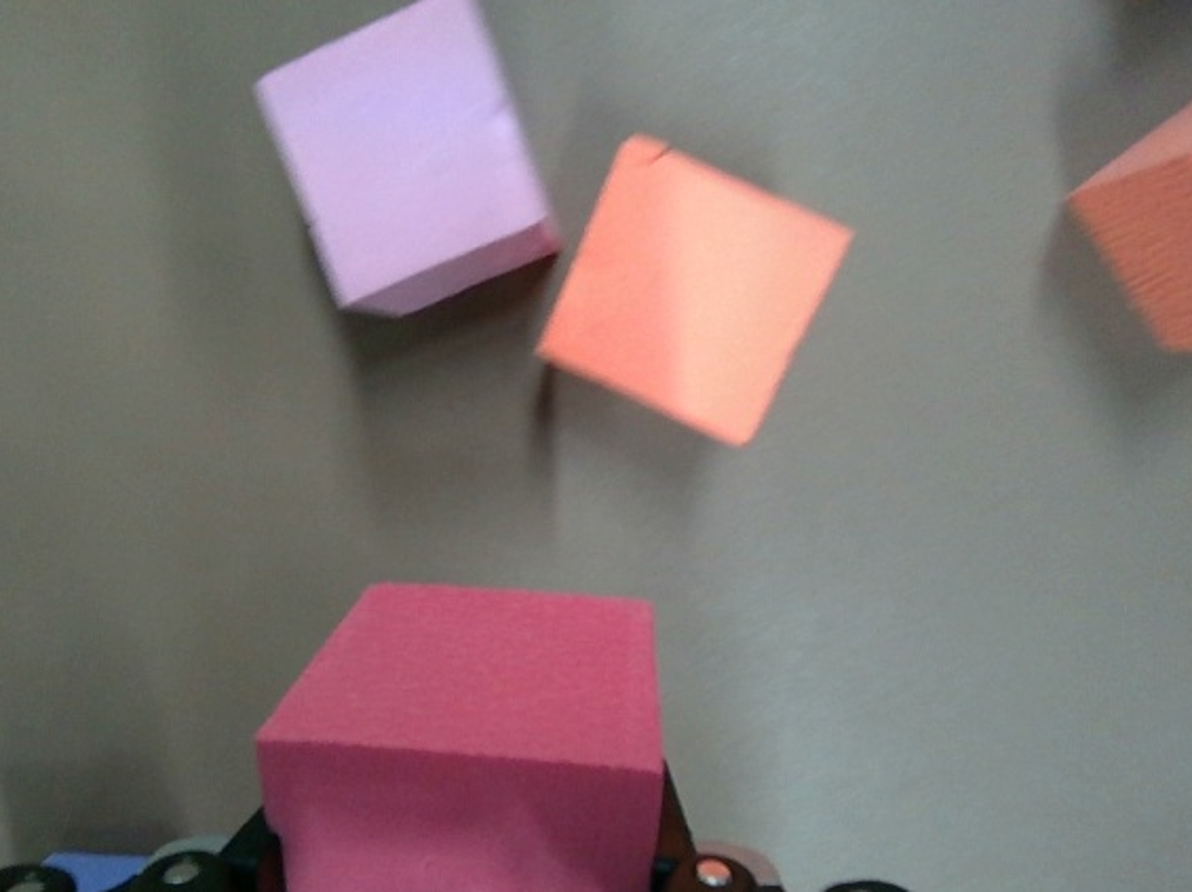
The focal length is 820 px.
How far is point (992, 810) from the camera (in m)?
0.292
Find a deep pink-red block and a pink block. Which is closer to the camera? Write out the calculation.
Deep pink-red block: pixel (465, 768), depth: about 11.5 cm
Pink block: pixel (406, 148), depth: about 21.0 cm
Comparison: 11.5 < 21.0
Closer to the camera: deep pink-red block
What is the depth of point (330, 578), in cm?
29.8
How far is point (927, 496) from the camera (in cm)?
27.3
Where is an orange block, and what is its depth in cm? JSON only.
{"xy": [695, 289], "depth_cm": 21.0}
